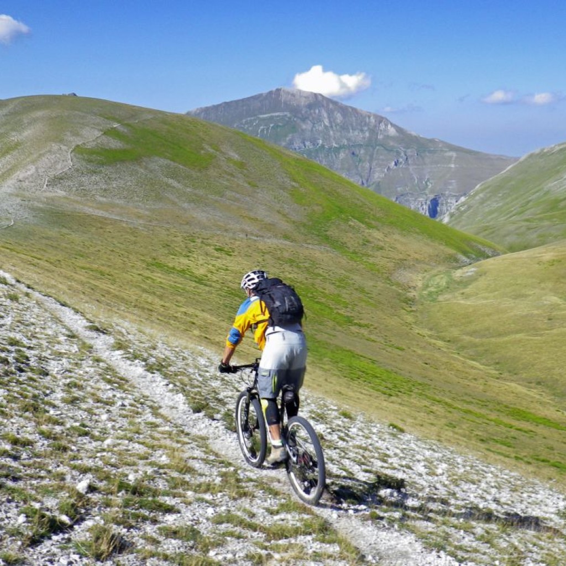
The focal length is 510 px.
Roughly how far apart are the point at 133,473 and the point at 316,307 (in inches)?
2391

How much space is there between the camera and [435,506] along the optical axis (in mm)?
13281

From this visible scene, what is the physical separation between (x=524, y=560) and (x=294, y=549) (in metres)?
4.98

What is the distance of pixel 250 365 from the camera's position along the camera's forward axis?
41.2 ft

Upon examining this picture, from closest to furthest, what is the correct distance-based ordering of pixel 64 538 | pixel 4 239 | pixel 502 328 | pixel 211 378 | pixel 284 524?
pixel 64 538
pixel 284 524
pixel 211 378
pixel 4 239
pixel 502 328

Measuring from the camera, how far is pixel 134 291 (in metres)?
44.2

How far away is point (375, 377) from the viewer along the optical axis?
42844 mm

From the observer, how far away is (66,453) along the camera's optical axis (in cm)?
1163

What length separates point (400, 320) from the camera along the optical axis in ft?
252

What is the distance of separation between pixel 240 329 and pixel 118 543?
198 inches

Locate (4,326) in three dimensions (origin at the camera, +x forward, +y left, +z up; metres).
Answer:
(21.22, 11.55, -1.80)

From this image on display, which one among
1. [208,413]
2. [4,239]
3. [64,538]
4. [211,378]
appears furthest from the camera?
[4,239]

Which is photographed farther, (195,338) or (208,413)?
(195,338)

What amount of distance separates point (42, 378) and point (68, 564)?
33.3 ft

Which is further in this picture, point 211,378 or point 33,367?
point 211,378

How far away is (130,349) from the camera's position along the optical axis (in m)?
24.2

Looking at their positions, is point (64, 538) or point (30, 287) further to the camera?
point (30, 287)

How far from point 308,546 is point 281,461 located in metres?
2.29

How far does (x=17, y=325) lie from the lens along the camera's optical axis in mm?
22031

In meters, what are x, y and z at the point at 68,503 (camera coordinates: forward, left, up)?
(9.29, 3.88, -4.00)

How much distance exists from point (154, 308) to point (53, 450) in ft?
93.4

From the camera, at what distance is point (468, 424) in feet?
116

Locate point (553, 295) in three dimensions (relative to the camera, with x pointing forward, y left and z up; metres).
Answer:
(76.75, -40.52, -1.86)
